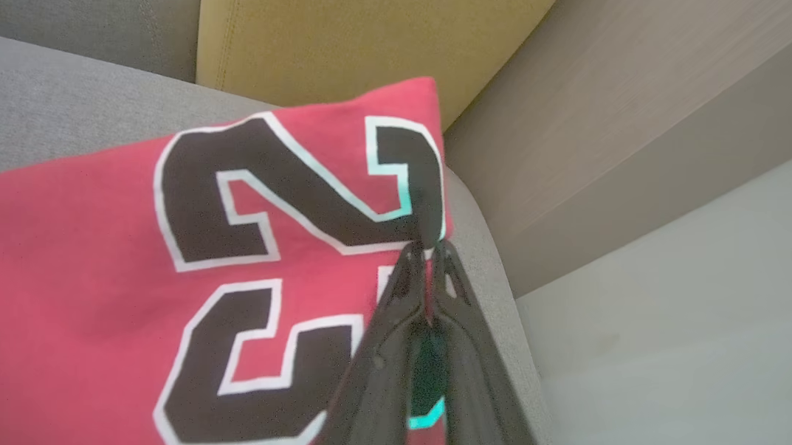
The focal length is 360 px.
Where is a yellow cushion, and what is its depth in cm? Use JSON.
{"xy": [352, 9], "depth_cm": 32.1}
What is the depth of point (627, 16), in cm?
33.7
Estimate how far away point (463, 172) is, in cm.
51.3
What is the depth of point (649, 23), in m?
0.320
